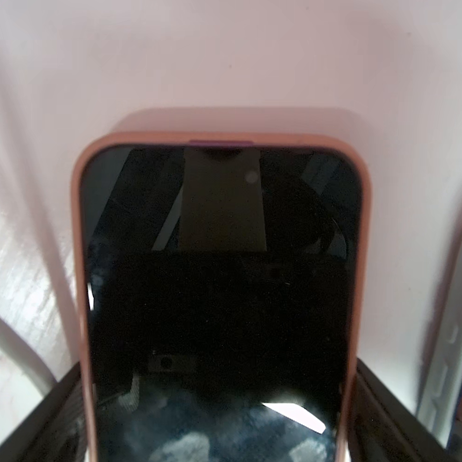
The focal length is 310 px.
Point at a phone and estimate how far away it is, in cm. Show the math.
Pixel: (246, 335)
Opposite edges: (77, 305), (360, 305)
Size in the image = 360 - 77 = 283 px
Physical size ≈ 7.2 cm
Distance from the camera = focal length · physical size / size in the image = 310 · 7.2 / 283 = 7.9 cm
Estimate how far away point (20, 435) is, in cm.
6.6
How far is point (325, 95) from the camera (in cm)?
8.3
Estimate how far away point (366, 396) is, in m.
0.079
